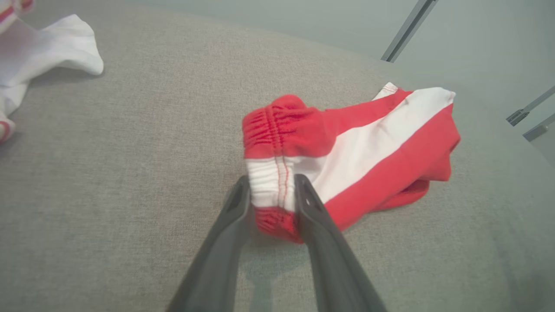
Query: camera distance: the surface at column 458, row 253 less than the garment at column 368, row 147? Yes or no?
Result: No.
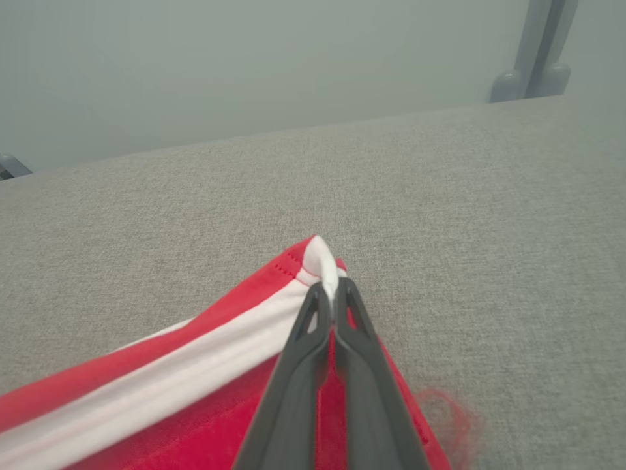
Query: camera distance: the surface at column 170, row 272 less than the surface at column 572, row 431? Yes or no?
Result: No.
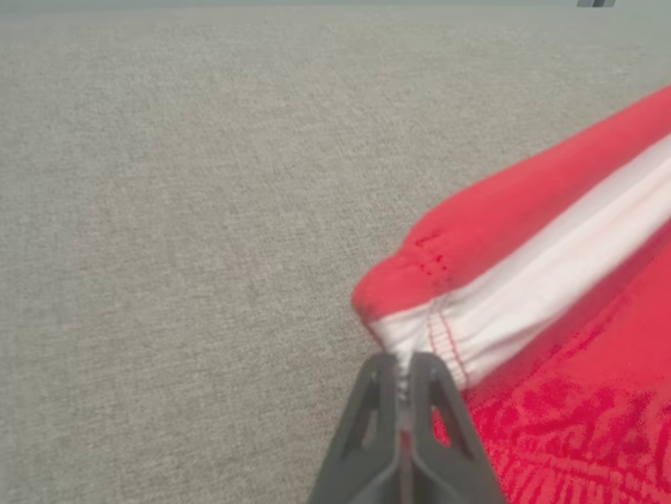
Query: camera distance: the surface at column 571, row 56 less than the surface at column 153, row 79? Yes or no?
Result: No.
